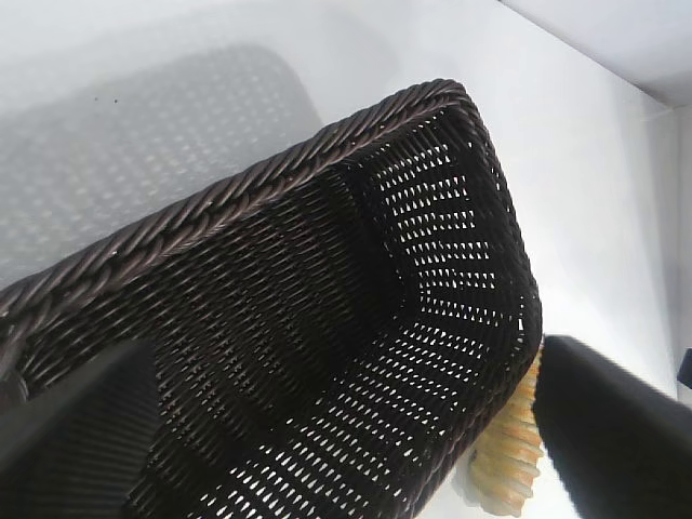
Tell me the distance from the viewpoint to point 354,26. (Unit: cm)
~48 cm
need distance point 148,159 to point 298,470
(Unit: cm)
~33 cm
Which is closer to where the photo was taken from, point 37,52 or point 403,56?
point 37,52
